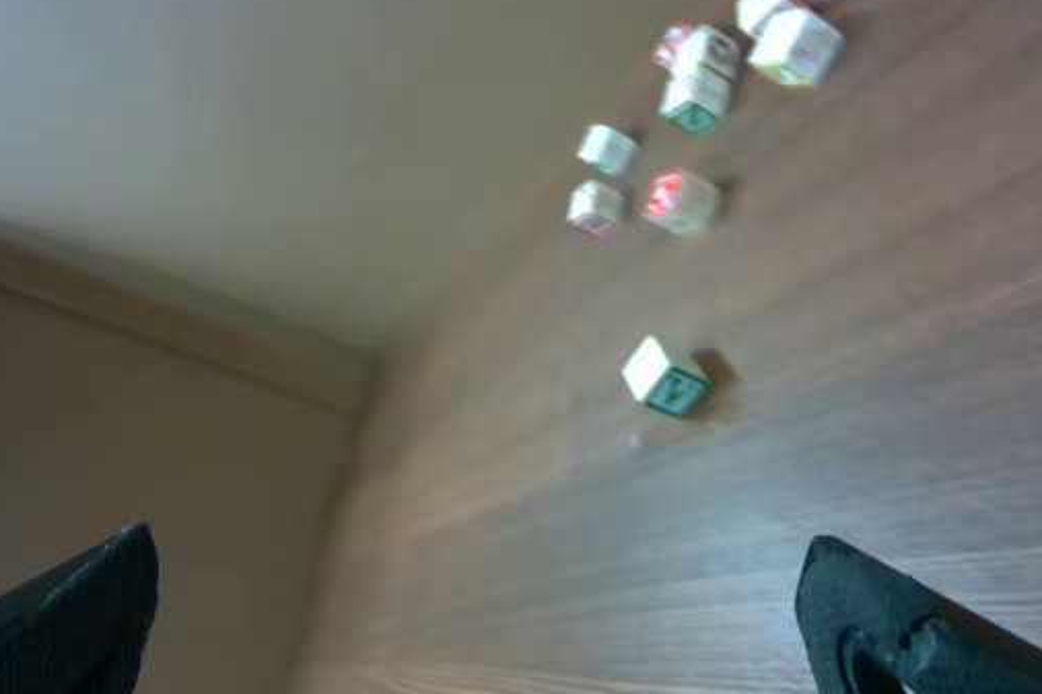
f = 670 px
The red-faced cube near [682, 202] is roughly 4.3 centimeters across.
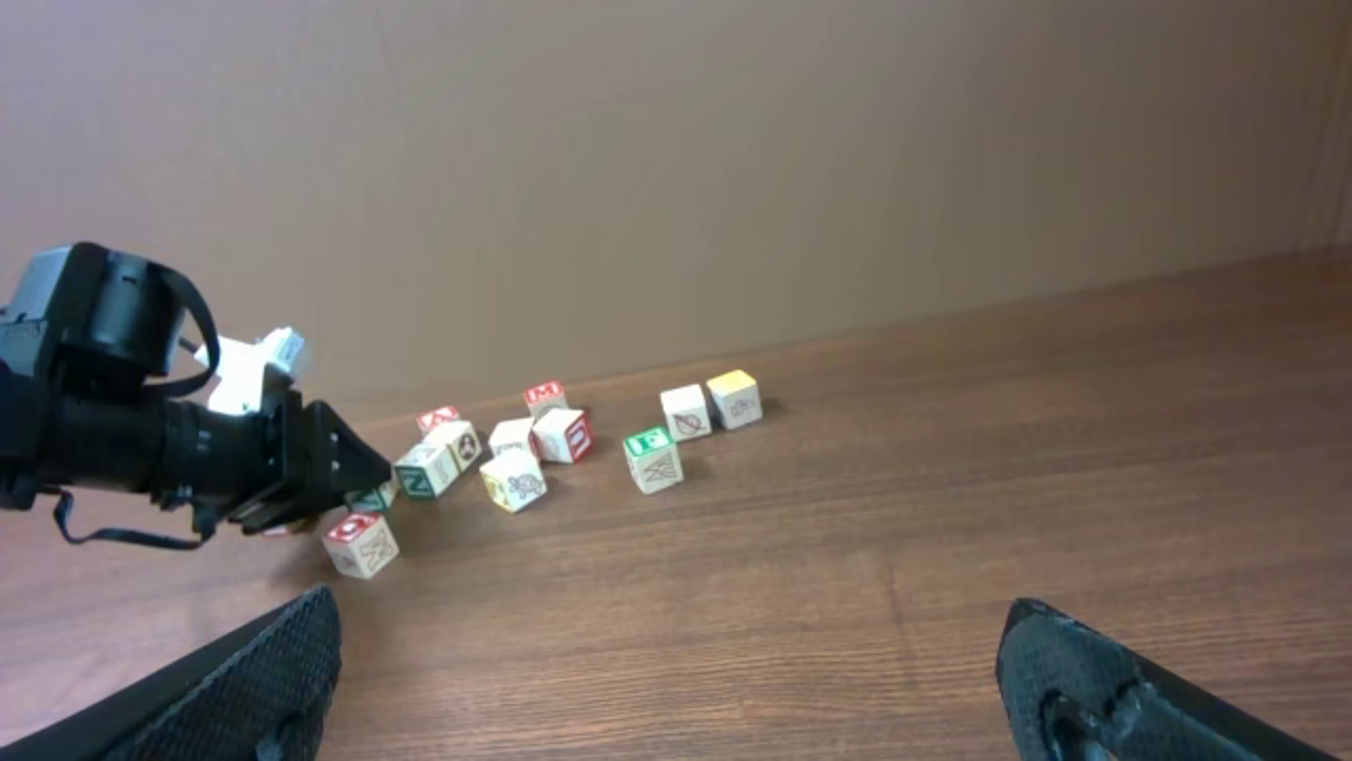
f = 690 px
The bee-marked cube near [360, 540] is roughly 4.0 centimeters across.
